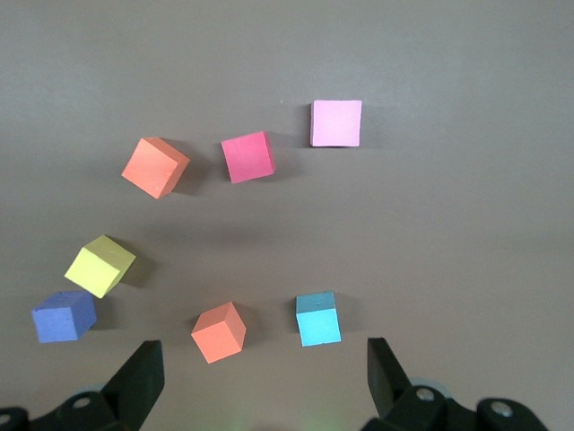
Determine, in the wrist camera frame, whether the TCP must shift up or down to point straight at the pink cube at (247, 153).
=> up
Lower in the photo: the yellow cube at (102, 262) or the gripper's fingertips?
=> the gripper's fingertips
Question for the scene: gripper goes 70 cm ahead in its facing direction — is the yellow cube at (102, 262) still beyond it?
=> no
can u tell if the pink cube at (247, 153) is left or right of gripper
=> left
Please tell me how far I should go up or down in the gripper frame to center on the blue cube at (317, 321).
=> 14.1 cm down
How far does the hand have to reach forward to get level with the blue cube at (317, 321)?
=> 35.2 cm
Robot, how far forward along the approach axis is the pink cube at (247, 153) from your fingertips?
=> 32.0 cm
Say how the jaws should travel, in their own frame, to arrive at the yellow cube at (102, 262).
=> 26.4 cm to the left, 4.9 cm down, 34.9 cm forward
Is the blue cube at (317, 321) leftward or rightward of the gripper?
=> right
